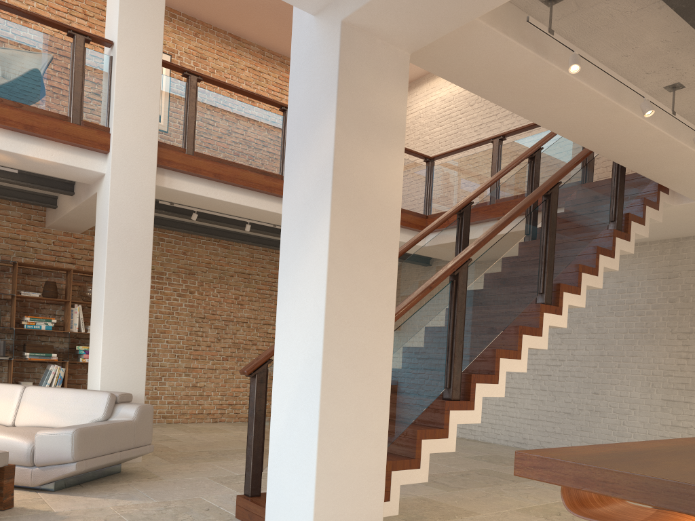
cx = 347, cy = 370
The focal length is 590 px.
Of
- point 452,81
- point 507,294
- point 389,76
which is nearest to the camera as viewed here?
point 389,76

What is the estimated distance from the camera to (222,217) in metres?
8.02

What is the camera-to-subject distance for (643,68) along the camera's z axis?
3622mm

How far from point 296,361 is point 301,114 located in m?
1.26

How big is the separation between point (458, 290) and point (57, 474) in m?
3.28

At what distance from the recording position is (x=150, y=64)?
5.91 meters

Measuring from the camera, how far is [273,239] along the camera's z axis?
374 inches

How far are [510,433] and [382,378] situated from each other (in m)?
6.43

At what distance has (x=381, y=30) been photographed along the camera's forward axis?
9.32 ft

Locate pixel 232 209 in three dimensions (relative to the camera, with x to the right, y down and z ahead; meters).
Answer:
(-1.36, -1.91, 6.98)

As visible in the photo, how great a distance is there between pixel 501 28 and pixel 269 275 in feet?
24.9

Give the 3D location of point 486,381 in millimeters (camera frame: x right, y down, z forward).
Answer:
(992, 78, 4229)

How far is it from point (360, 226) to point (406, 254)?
7.34 m

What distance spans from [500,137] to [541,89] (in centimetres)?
415

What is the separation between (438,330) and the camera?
3971mm

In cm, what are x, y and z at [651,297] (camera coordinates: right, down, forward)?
(379, -91, 736)

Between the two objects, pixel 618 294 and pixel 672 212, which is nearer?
pixel 672 212

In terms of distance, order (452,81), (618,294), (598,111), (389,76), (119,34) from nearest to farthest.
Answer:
(389,76) → (452,81) → (598,111) → (119,34) → (618,294)

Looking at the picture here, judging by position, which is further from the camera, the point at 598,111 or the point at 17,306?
the point at 17,306

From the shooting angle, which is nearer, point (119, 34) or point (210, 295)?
point (119, 34)

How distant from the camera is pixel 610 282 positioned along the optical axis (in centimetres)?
779

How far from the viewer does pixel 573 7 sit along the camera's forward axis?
3059 millimetres

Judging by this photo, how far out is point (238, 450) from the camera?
710 centimetres
